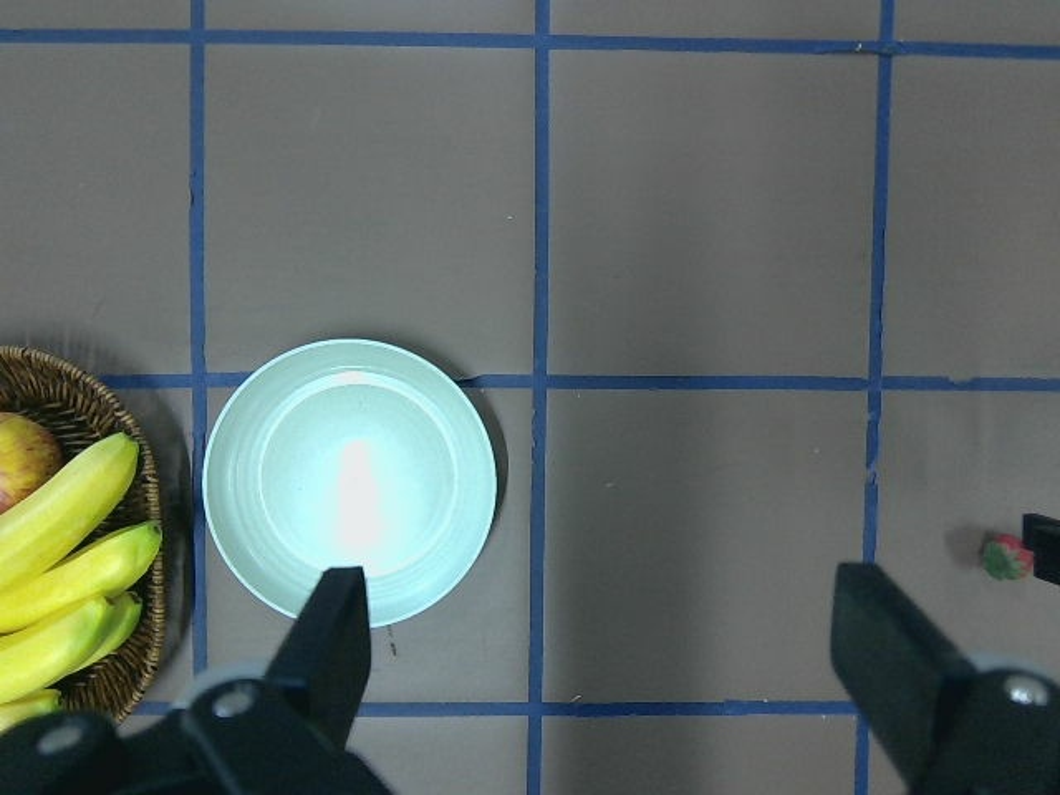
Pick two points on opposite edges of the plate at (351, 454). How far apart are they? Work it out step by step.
Physical size ≈ 19.4 cm
Edge pixels: (204, 463), (494, 497)
Apparent size = √((494 − 204)² + (497 − 463)²) = 292 px
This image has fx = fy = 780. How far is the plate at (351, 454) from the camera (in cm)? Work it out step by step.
Distance = focal length × physical size / apparent size = 780 × 19.4 / 292 = 51.8 cm
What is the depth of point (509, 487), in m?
0.543
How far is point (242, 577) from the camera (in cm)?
51.6
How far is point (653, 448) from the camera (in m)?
0.544
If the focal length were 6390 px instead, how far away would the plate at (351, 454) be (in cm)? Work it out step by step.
Distance = focal length × physical size / apparent size = 6390 × 19.4 / 292 = 424.5 cm
